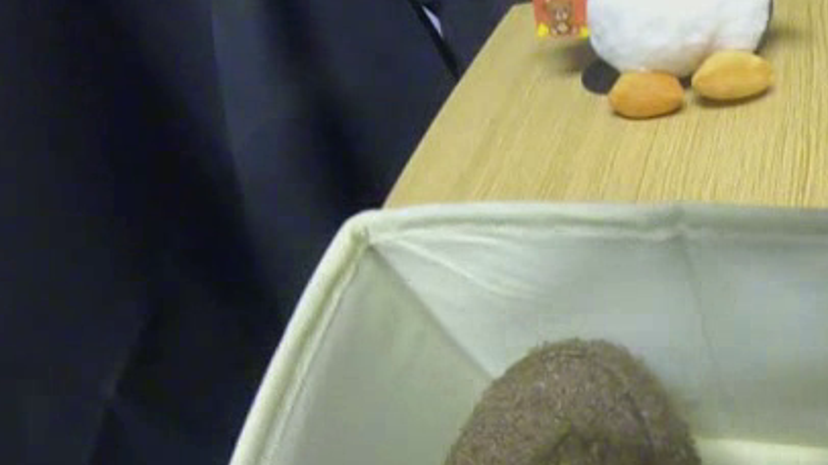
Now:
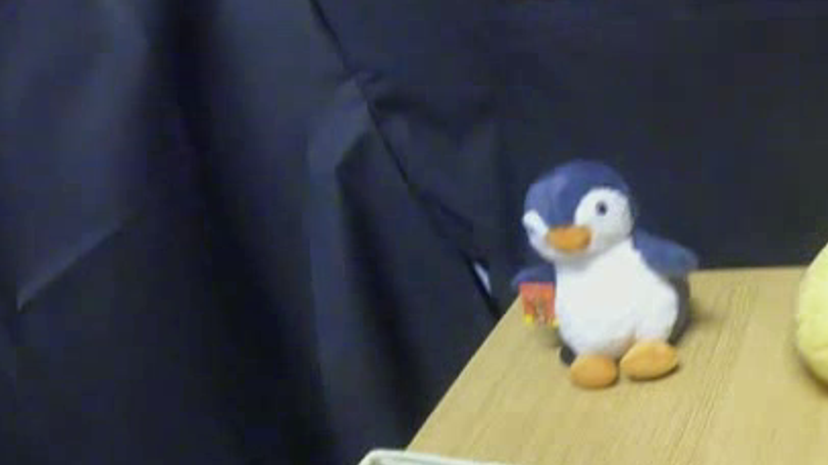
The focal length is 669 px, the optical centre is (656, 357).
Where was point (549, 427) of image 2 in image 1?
[592, 170]
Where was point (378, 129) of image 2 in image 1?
out of view
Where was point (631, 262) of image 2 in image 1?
out of view
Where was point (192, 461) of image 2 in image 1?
[89, 311]
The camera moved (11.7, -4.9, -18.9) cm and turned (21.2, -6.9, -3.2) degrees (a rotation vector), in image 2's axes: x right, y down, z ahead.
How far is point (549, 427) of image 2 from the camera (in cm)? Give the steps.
Match in image 1: (592, 170)
Lens distortion: too large to triangulate
Estimated depth ~ 63.8 cm
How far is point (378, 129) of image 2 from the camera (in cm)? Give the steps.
Match in image 1: out of view, so can't triangulate
Estimated depth ~ 92.0 cm
